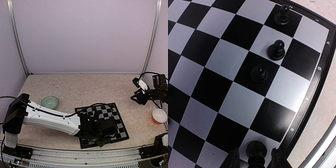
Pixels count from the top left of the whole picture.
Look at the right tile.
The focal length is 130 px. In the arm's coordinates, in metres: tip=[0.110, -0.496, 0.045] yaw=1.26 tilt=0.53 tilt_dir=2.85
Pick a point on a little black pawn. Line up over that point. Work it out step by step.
Little black pawn: pixel (256, 164)
Spot straight below the gripper: (255, 154)
Offset right in the image ≈ 0.002 m
Offset up in the image ≈ -0.005 m
Image right, in the arm's axes = (cos(yaw), sin(yaw)) = (cos(1.26), sin(1.26)) = (0.306, 0.952)
Image up, in the arm's axes = (-sin(yaw), cos(yaw)) = (-0.952, 0.306)
Move = offset right × image right + offset up × image up = 0.002 × (0.306, 0.952) + (-0.005) × (-0.952, 0.306) = (0.005, 0.000) m
Target = tip + move = (0.110, -0.496) + (0.005, 0.000) = (0.115, -0.496) m
Length of the move = √(0.005² + 0.000²) = 0.005 m
Already lined up (within 0.02 m)? 0.005 < 0.02, so yes
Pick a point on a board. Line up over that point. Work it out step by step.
Board: pixel (213, 90)
Spot straight below the gripper: (255, 154)
Offset right in the image ≈ -0.036 m
Offset up in the image ≈ 0.051 m
Image right, in the arm's axes = (cos(yaw), sin(yaw)) = (cos(1.26), sin(1.26)) = (0.306, 0.952)
Image up, in the arm's axes = (-sin(yaw), cos(yaw)) = (-0.952, 0.306)
Move = offset right × image right + offset up × image up = -0.036 × (0.306, 0.952) + 0.051 × (-0.952, 0.306) = (-0.060, -0.019) m
Target = tip + move = (0.110, -0.496) + (-0.060, -0.019) = (0.050, -0.515) m
Length of the move = √((-0.060)² + (-0.019)²) = 0.063 m
Already lined up (within 0.02 m)? 0.063 ≥ 0.02, so no
